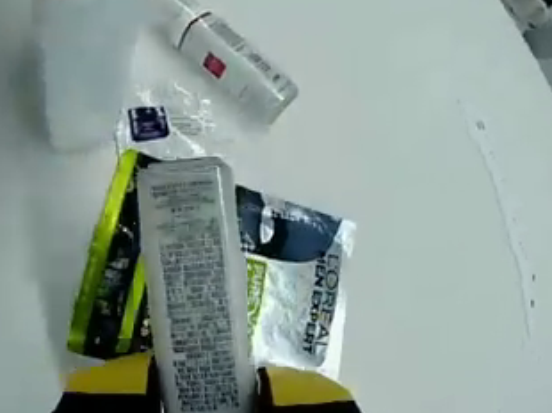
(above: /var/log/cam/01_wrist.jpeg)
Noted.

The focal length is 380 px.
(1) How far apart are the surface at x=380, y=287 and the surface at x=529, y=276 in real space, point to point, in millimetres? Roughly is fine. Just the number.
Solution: 277
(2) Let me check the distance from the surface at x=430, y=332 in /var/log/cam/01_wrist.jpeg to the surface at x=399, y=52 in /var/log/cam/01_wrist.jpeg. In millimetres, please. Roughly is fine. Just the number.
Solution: 284
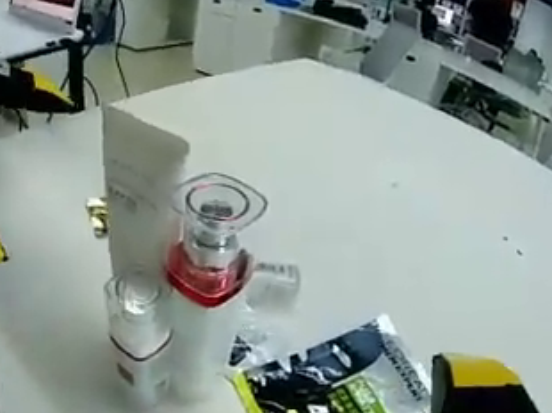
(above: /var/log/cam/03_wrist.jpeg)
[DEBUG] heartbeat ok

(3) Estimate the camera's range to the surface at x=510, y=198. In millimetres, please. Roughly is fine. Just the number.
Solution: 638
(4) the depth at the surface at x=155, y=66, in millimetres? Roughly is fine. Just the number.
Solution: 2958
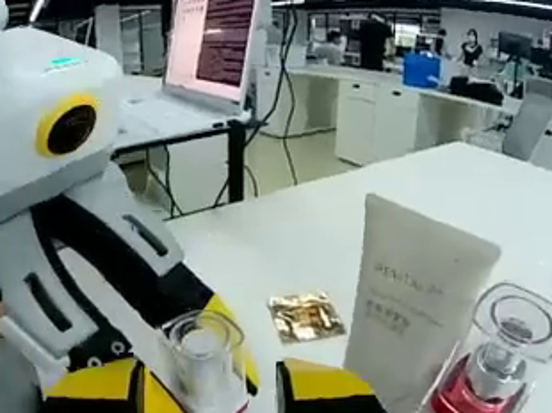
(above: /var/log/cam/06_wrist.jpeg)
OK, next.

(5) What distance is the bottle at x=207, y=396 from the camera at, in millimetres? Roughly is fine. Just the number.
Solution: 127
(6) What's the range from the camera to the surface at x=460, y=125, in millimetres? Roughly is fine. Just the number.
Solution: 2653
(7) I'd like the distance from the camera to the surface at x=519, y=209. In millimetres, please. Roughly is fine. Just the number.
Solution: 615
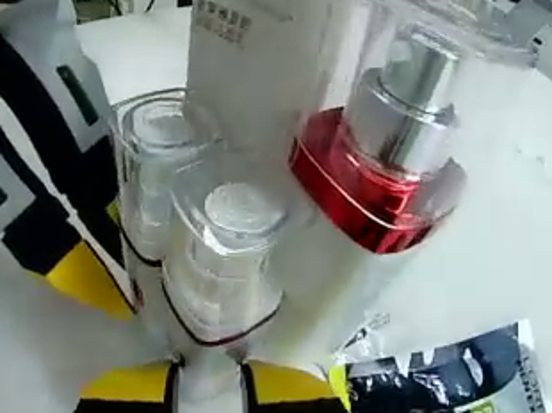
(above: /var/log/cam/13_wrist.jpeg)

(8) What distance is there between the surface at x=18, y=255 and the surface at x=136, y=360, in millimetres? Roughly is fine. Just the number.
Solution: 82
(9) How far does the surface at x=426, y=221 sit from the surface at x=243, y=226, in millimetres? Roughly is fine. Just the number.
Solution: 39
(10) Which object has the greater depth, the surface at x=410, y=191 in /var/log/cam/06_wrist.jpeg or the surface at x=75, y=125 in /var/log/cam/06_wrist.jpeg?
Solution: surface at x=410, y=191 in /var/log/cam/06_wrist.jpeg
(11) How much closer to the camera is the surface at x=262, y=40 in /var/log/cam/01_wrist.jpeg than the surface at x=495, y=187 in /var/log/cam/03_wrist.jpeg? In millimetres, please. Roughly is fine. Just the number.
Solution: 379
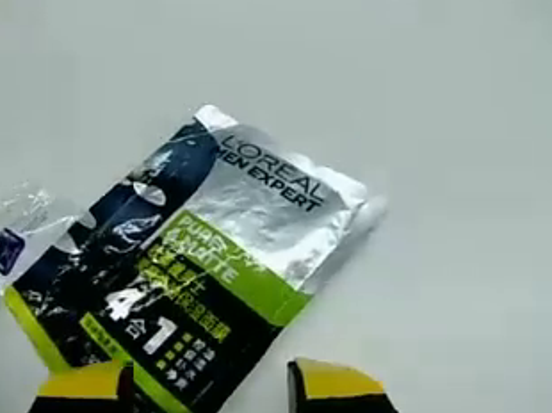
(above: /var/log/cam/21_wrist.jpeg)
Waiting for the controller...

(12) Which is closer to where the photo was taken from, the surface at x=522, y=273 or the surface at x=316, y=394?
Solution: surface at x=316, y=394
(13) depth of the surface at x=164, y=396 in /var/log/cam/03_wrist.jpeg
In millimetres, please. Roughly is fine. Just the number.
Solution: 233
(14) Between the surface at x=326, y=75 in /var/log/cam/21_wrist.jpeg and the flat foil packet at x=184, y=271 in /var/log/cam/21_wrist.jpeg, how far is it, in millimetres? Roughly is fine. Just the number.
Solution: 163
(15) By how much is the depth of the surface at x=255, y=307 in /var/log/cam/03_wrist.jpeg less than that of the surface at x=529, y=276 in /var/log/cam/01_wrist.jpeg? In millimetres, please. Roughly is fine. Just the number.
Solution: 61
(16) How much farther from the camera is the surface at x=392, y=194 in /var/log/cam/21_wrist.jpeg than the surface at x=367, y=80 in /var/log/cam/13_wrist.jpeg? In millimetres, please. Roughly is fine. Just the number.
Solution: 112
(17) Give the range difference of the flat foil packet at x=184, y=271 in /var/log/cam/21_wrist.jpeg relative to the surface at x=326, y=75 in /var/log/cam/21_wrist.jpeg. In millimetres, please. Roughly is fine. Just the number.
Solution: -88
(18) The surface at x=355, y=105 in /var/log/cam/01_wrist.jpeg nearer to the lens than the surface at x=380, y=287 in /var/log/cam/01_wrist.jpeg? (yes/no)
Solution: No
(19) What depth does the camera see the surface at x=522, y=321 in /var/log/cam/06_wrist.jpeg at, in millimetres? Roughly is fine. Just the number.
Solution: 111
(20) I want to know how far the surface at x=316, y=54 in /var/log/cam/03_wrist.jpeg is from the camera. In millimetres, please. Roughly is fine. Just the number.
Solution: 2846
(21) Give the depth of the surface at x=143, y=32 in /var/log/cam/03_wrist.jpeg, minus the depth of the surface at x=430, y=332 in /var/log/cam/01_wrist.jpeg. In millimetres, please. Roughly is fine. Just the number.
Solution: 2934
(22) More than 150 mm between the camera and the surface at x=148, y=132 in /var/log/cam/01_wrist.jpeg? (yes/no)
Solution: Yes
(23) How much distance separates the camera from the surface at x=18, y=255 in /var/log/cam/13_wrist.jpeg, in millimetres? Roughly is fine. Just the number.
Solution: 103
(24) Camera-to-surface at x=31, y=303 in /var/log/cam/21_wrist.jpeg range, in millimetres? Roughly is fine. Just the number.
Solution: 146
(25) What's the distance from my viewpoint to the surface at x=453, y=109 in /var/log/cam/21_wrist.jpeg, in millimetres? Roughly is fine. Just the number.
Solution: 224
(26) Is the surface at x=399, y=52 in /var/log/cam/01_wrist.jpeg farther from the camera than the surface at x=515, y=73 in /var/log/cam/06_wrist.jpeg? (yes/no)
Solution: No
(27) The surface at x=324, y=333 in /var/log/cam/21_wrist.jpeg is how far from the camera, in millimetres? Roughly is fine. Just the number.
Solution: 144
